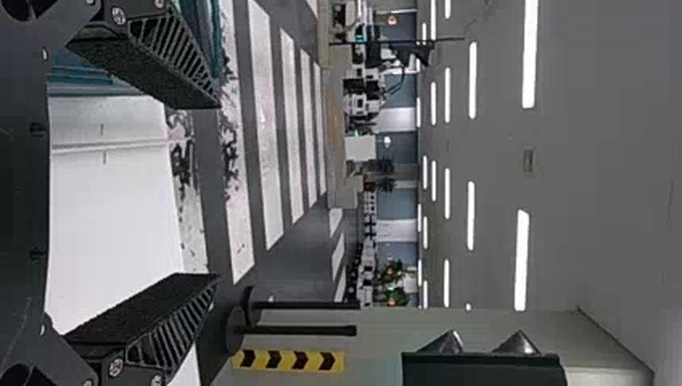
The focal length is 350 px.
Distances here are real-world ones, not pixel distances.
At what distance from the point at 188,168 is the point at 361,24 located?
597.8 cm

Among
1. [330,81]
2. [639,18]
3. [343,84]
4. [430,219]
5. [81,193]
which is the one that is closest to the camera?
[81,193]

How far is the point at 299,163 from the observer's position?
4589 mm

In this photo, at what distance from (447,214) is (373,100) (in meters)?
3.77

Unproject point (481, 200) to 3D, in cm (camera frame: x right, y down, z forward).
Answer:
(231.8, 14.7, 574.5)

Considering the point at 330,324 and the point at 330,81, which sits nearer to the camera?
the point at 330,324

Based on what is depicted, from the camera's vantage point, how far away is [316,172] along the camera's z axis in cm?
563.0

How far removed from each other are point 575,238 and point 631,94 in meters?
1.24

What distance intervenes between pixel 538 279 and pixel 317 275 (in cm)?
314.5

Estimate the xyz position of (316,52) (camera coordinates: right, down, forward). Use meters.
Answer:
(-0.423, -2.350, 5.871)

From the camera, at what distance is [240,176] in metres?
2.69

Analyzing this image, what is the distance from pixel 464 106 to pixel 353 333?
566.5 cm

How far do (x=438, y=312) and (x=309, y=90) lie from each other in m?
3.70

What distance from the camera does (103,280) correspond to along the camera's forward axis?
0.44 meters

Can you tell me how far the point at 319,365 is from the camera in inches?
94.08

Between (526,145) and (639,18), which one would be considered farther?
(526,145)

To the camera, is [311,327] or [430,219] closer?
[311,327]

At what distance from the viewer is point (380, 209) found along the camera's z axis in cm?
1478.3

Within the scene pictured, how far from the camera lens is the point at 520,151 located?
409.0 centimetres

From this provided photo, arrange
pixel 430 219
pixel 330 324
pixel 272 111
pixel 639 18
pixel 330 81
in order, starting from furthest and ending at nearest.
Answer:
1. pixel 430 219
2. pixel 330 81
3. pixel 272 111
4. pixel 330 324
5. pixel 639 18

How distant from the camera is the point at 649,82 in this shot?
2.11 metres

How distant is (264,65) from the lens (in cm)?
330.1

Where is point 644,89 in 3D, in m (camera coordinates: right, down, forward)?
(1.882, -0.635, 2.147)
